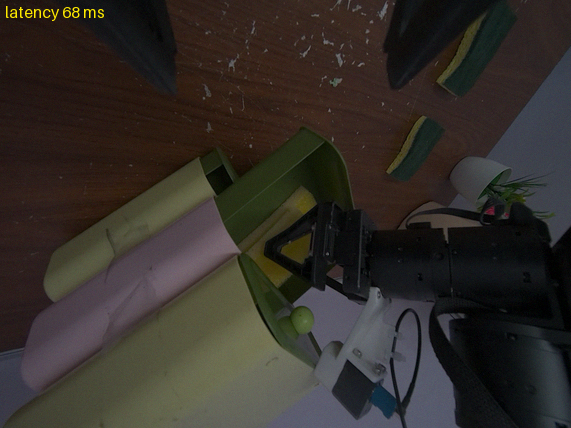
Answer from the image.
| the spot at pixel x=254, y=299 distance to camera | 16 cm |
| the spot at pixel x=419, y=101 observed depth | 40 cm |
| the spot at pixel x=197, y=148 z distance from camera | 31 cm |
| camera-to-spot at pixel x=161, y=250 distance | 21 cm |
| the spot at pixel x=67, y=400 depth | 16 cm |
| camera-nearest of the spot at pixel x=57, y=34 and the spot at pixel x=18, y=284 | The spot at pixel x=57, y=34 |
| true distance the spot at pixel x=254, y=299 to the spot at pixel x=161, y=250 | 11 cm |
